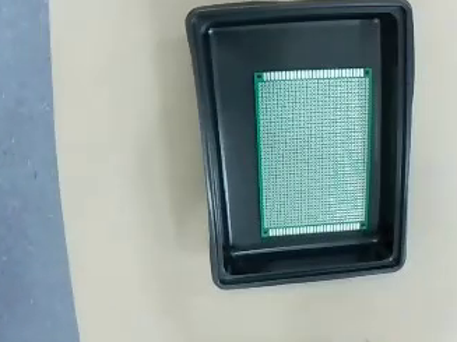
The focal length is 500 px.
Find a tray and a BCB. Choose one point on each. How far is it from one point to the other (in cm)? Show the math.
Tray: pixel (208, 143), depth ≈ 30.9 cm
BCB: pixel (313, 151), depth ≈ 34.6 cm
Offset across the image ≈ 7.2 cm
Depth offset = 34.6 - 30.9 = 3.7 cm
Straight-line distance = sqrt(offset across the image^2 + depth offset^2) = sqrt(7.2^2 + 3.7^2) = 8.1 cm
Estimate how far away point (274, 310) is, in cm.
39.9
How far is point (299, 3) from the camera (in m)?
0.281
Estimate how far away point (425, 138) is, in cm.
34.4
